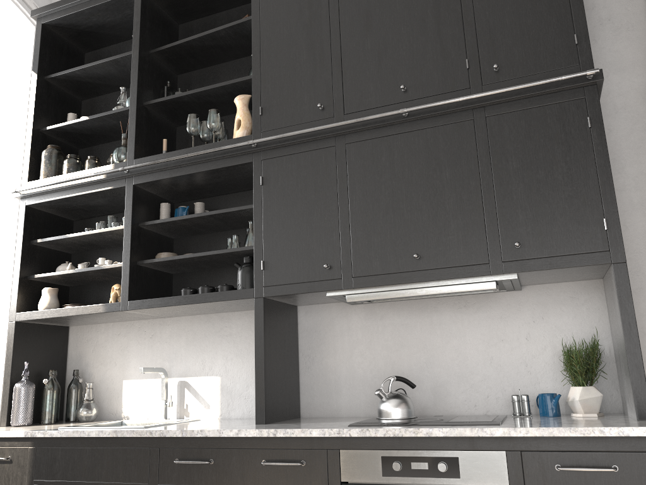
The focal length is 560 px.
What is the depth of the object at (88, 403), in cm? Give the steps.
Opposite edges: (92, 383), (80, 422)
True span ≈ 23.6 cm
Span in pixels = √((92 - 80)² + (422 - 383)²) = 41 px
Distance from the camera = focal length · true span / span in pixels = 560 · 23.6 / 41 = 322.3 cm
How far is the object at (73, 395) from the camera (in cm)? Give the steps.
Opposite edges: (76, 369), (72, 422)
True span ≈ 31.6 cm
Span in pixels = √((76 - 72)² + (422 - 369)²) = 53 px
Distance from the camera = focal length · true span / span in pixels = 560 · 31.6 / 53 = 333.9 cm
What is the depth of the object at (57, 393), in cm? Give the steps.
Opposite edges: (56, 370), (58, 421)
True span ≈ 30.4 cm
Span in pixels = √((58 - 56)² + (421 - 370)²) = 51 px
Distance from the camera = focal length · true span / span in pixels = 560 · 30.4 / 51 = 333.8 cm
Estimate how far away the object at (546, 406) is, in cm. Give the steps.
Opposite edges: (536, 404), (559, 404)
True span ≈ 9.8 cm
Span in pixels = 559 - 536 = 23 px
Distance from the camera = focal length · true span / span in pixels = 560 · 9.8 / 23 = 238.6 cm
